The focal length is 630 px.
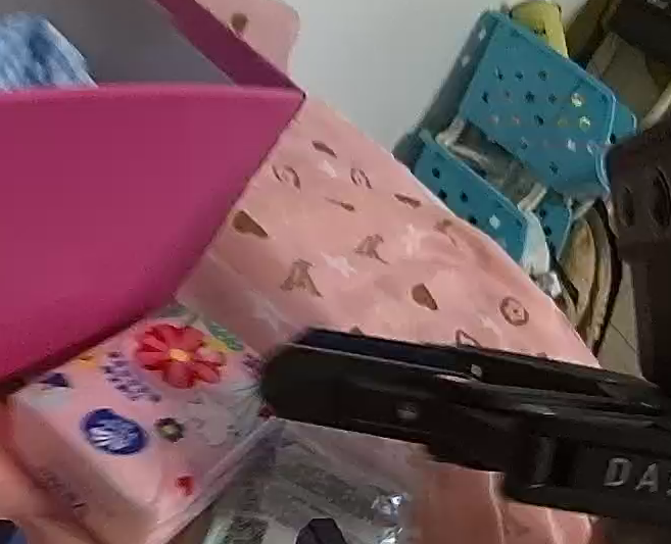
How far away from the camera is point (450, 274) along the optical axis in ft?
1.286

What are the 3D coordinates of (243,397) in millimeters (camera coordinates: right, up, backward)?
(-27, -37, -180)

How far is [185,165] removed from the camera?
155mm

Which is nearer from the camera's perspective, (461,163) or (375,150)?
(375,150)

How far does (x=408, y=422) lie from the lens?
0.150 metres

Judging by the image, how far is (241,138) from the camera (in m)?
0.165

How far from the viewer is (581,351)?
0.428 meters

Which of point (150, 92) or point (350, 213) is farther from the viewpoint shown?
point (350, 213)

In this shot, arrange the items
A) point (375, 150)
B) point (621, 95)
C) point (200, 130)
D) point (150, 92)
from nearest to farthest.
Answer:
point (150, 92) → point (200, 130) → point (375, 150) → point (621, 95)

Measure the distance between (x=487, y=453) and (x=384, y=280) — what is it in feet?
0.688

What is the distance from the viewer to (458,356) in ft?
0.660

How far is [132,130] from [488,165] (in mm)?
823

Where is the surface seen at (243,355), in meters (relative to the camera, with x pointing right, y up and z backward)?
(-0.029, -0.026, -0.194)

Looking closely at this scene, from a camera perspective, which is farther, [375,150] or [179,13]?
[375,150]

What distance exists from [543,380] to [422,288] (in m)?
0.164

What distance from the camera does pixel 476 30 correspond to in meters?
0.837

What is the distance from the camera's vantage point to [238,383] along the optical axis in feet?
0.602

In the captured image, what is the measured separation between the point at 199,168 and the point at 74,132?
0.049 metres

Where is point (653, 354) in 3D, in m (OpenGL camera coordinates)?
(0.112, -0.023, -0.199)

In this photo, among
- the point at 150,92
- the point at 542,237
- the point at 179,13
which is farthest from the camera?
the point at 542,237

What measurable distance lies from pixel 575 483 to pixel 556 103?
2.550 feet

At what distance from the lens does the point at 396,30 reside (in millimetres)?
701

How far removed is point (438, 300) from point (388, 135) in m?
0.562
